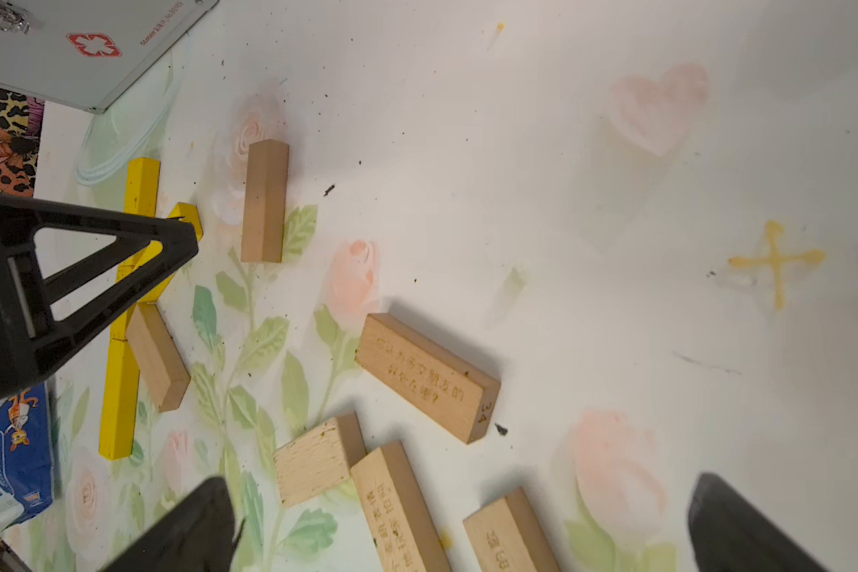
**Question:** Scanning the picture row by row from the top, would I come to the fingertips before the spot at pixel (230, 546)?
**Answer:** Yes

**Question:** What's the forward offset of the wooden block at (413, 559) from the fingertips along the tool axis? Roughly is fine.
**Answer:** About 6 centimetres

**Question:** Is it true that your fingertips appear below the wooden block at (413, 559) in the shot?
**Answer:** No

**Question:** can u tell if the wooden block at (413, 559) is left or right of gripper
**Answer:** Left

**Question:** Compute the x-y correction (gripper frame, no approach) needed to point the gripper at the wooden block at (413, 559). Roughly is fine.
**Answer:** Left by 2 centimetres and down by 13 centimetres

